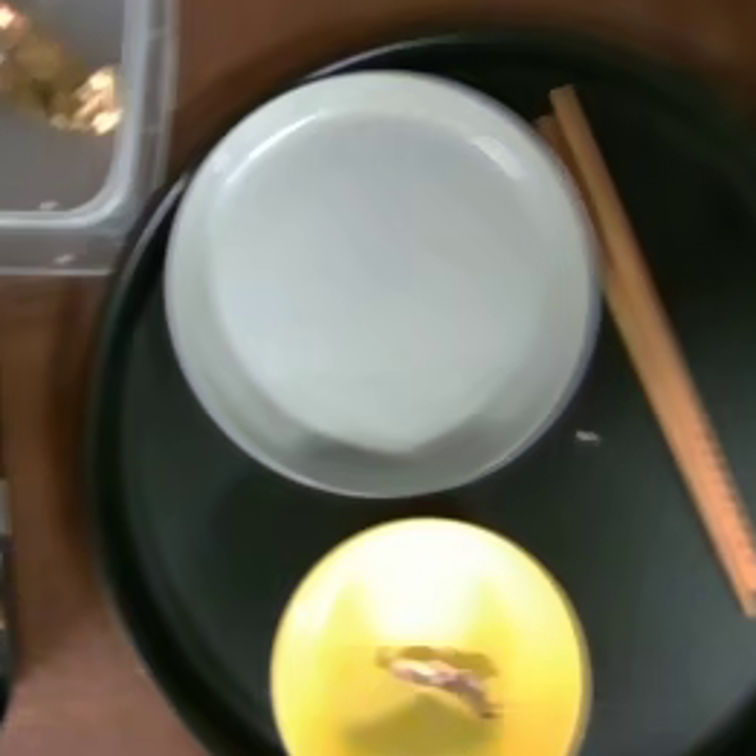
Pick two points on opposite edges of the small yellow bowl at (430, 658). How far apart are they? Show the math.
Real span ≈ 12.4 cm
Edges: (276, 640), (583, 640)
Apparent span = 583 - 276 = 307 px
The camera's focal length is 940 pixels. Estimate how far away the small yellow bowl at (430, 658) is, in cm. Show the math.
Distance = focal length × real span / apparent span = 940 × 12.4 / 307 = 38.0 cm
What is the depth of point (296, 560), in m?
0.411
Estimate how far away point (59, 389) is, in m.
0.422
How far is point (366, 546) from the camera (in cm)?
37.8
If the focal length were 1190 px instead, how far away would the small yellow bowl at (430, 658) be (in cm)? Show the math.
Distance = focal length × real span / apparent span = 1190 × 12.4 / 307 = 48.1 cm
